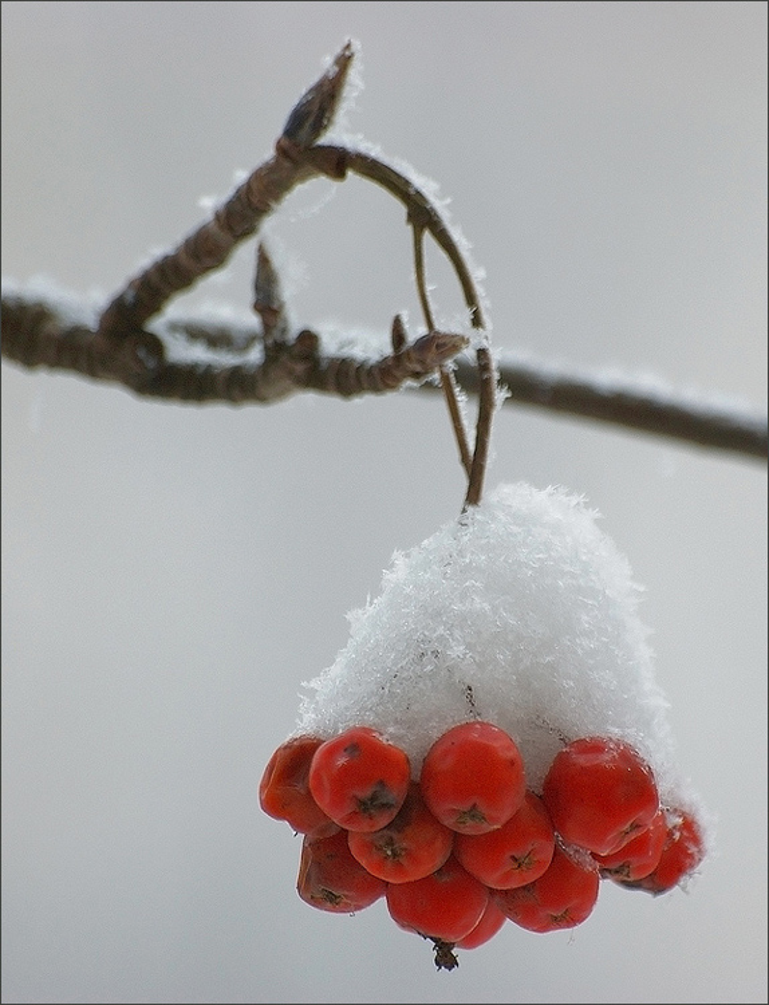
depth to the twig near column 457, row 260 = 124 mm.
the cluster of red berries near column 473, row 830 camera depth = 106 mm.
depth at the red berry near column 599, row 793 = 107 mm.
